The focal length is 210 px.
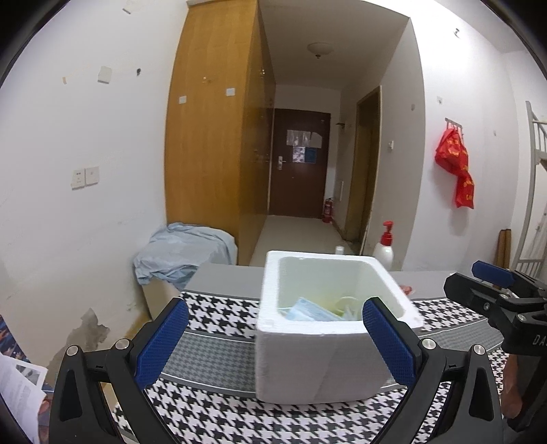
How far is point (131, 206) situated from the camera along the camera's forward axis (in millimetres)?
1039

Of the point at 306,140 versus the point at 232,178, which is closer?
the point at 232,178

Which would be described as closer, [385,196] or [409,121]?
[409,121]

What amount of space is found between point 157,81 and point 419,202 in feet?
6.63

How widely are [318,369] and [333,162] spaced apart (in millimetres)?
3930

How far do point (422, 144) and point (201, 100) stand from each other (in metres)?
1.59

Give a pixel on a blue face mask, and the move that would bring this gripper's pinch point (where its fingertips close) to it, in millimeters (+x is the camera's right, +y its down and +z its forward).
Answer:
(304, 309), offset (41, 66, 153)

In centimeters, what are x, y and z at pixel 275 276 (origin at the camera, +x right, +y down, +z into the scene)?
(0.0, 4.8, 25.9)

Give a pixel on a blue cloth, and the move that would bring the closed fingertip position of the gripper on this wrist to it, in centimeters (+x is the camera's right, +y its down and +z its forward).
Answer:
[181, 252], offset (-56.2, 5.5, 103.8)

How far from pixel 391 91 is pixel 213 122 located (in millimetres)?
1658

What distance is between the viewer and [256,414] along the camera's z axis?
211 mm

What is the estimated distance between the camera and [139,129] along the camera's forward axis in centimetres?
96.1

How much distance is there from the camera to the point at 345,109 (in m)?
2.93

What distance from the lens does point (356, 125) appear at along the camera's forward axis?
97.97 inches

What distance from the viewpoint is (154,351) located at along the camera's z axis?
0.224 ft

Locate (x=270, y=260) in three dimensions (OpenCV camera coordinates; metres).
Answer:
(-0.006, 0.032, 0.302)

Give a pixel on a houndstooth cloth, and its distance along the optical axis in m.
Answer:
(218, 345), 0.329 m

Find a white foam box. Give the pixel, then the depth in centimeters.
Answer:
[307,355], 17.9 centimeters

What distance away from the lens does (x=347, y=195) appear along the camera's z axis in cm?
292.4

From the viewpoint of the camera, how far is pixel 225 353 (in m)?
0.31
